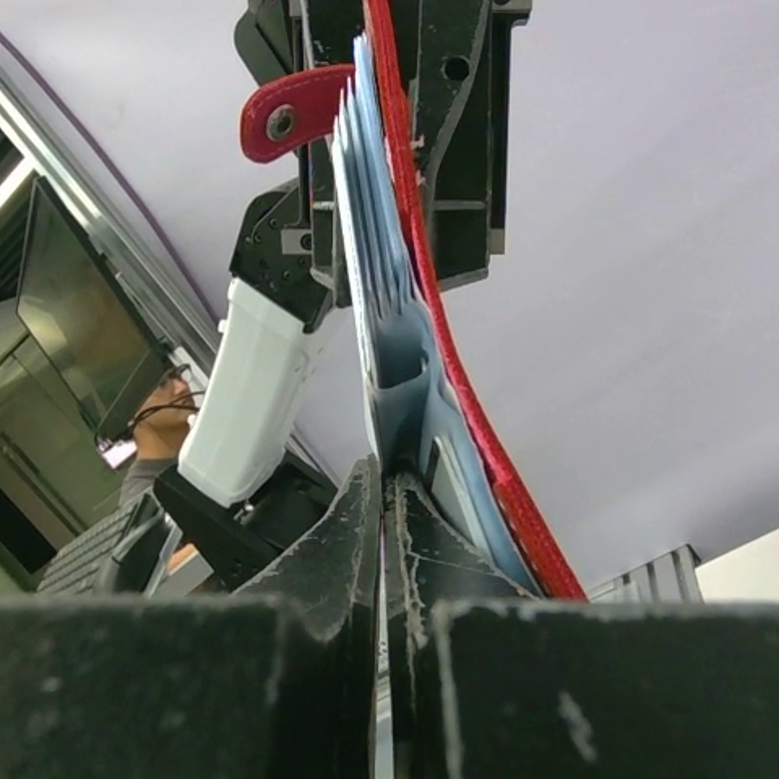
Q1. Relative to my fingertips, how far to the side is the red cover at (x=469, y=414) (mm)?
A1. right by 17

